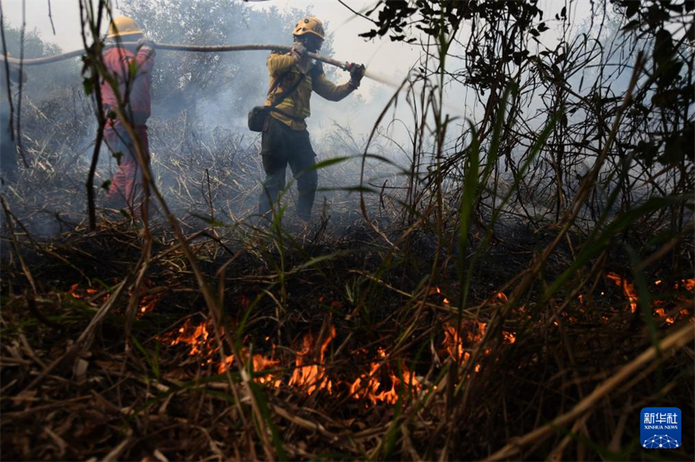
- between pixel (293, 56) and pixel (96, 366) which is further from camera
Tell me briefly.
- That would be pixel (293, 56).
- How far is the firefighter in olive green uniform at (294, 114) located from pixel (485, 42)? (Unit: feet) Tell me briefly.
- Close to 6.8 ft.
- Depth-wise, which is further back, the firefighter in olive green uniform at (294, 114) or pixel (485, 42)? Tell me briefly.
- The firefighter in olive green uniform at (294, 114) is further away.
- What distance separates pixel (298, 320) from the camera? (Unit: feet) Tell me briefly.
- Looks like 6.3 ft.
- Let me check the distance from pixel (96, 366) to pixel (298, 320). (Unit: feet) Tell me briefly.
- Looks like 2.3 ft.
